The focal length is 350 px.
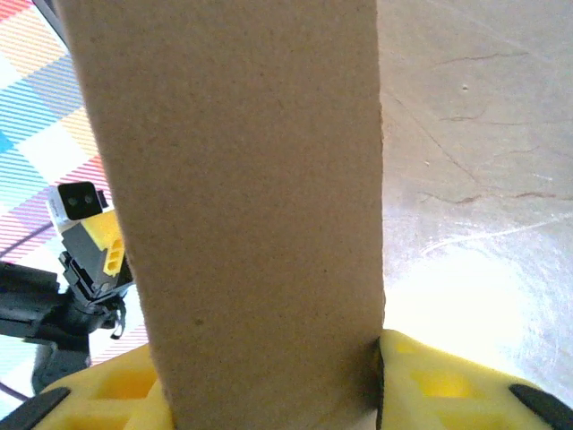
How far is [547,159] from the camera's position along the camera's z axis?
0.286ft

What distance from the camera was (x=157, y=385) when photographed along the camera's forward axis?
0.217 ft

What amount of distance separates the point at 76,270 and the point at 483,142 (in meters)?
0.35

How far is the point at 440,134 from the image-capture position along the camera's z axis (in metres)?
0.11

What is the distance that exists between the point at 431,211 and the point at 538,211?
45 millimetres

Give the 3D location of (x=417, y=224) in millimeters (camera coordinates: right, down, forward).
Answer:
(61, 4, 157)

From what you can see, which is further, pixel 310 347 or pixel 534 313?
pixel 534 313

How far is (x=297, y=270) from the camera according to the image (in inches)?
2.73

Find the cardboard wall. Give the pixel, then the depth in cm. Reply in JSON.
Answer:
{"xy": [251, 179], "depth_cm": 6.0}

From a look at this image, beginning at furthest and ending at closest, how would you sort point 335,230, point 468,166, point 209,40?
point 468,166 → point 335,230 → point 209,40

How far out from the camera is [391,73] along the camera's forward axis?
0.11 meters

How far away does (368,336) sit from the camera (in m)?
0.08

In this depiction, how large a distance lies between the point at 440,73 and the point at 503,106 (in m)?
0.02

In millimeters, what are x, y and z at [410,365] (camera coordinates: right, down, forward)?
(26, 30, 71)

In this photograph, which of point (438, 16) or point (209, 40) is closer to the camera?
point (209, 40)

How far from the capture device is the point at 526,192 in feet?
0.32

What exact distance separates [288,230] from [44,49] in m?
0.78

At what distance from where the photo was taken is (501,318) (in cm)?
14.8
